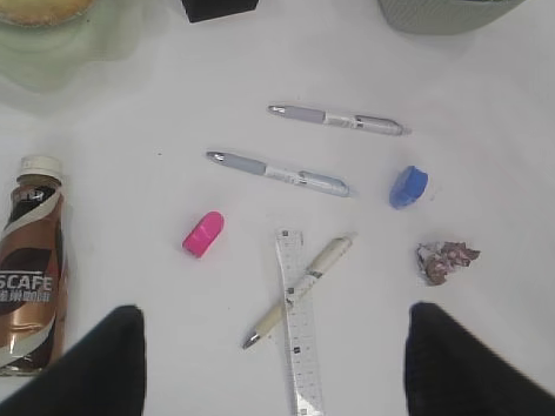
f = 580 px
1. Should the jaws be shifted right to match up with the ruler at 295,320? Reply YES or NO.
YES.
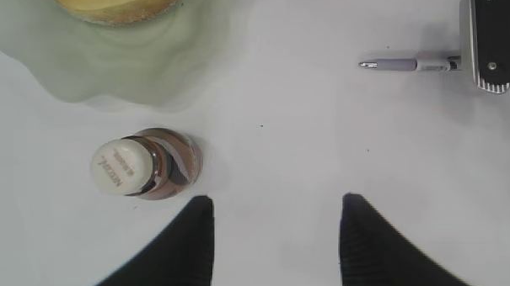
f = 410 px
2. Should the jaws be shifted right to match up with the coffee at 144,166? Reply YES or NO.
NO.
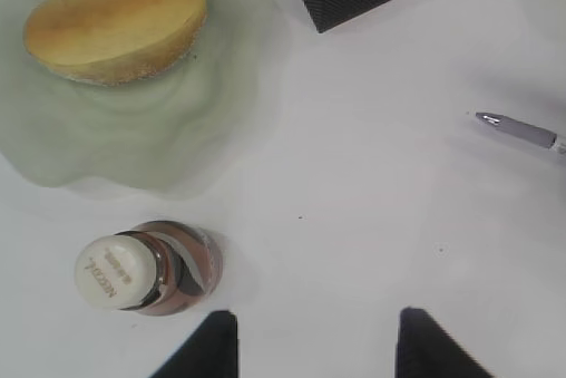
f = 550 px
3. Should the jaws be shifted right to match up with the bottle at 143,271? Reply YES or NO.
NO.
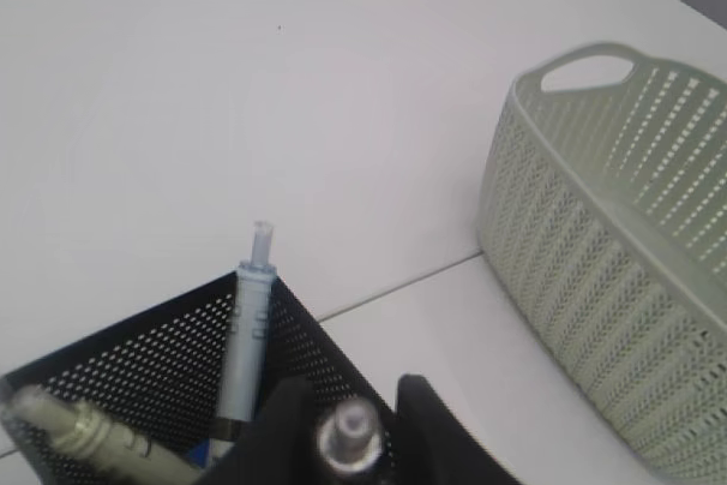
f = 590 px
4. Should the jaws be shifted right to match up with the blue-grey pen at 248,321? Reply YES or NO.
NO.
